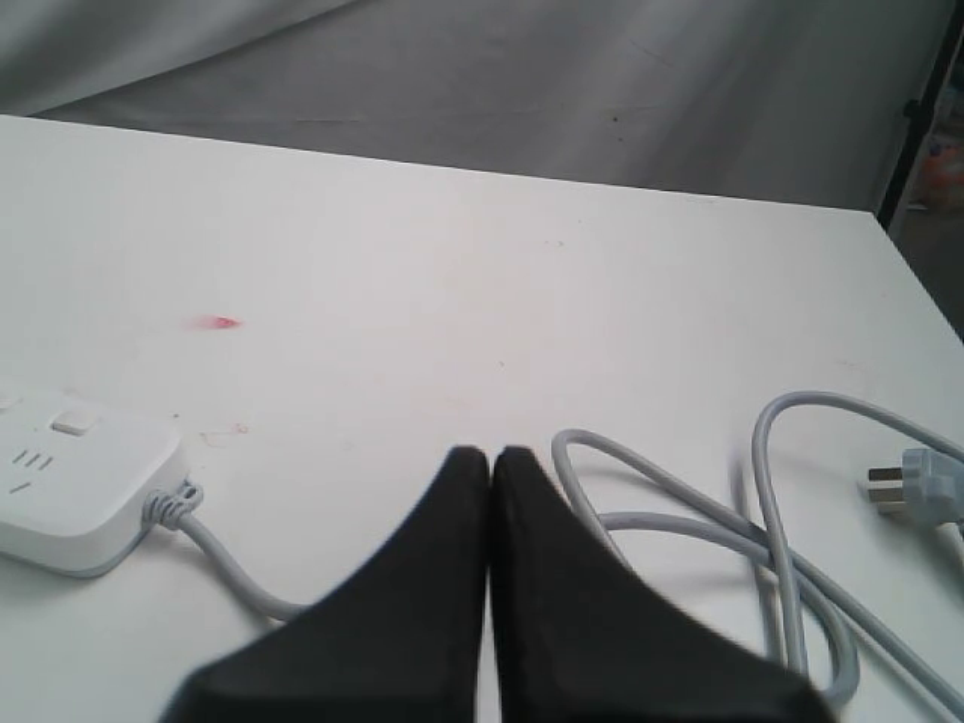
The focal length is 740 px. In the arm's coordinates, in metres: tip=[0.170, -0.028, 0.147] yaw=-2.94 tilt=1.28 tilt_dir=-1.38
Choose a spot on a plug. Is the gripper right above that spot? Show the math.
Plug: pixel (916, 485)
Spot straight below the gripper: below the image
Gap right in the image ≈ 0.213 m
Gap up in the image ≈ 0.161 m
Image right, in the arm's axes = (cos(yaw), sin(yaw)) = (cos(-2.94), sin(-2.94)) = (-0.980, -0.200)
Image up, in the arm's axes = (-sin(yaw), cos(yaw)) = (0.200, -0.980)
Move = gap right × image right + gap up × image up = 0.213 × (-0.980, -0.200) + 0.161 × (0.200, -0.980) = (-0.177, -0.200) m
New position = tip + move = (0.170, -0.028) + (-0.177, -0.200) = (-0.007, -0.228) m
Distance to move = √((-0.177)² + (-0.200)²) = 0.267 m
Lined up (within 0.02 m)? 0.267 ≥ 0.02, so no
